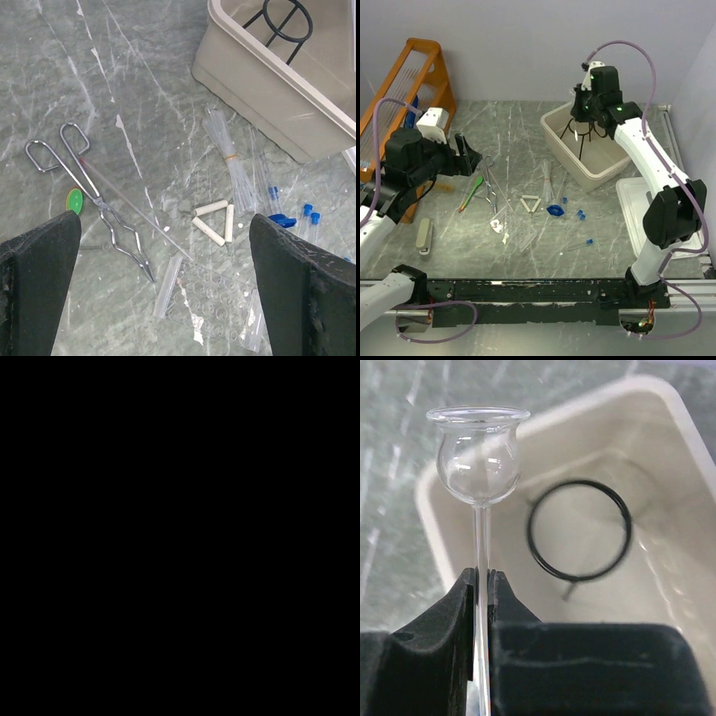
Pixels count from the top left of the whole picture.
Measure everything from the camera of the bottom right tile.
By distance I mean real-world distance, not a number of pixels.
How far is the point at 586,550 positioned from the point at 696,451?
6.61 inches

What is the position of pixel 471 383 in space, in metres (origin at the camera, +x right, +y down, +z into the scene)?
(-0.087, -0.202, 0.410)

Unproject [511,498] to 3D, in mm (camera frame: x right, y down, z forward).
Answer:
(-34, -47, 390)

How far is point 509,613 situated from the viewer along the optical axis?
9.0 cm

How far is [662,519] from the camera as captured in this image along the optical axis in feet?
1.100

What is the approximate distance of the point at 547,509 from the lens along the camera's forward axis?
388 mm

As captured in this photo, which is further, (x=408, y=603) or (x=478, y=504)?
(x=408, y=603)

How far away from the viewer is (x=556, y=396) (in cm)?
40.3

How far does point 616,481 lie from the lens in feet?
1.261

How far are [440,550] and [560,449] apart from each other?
0.142 meters

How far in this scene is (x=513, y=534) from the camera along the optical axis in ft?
1.270

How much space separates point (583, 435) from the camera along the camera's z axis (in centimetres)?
28.6

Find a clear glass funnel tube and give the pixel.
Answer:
(479, 457)

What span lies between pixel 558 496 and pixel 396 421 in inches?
9.43

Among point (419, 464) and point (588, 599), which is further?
point (419, 464)

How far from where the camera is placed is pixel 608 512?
38.4cm

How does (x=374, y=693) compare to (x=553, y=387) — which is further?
(x=553, y=387)

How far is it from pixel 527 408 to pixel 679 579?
264mm
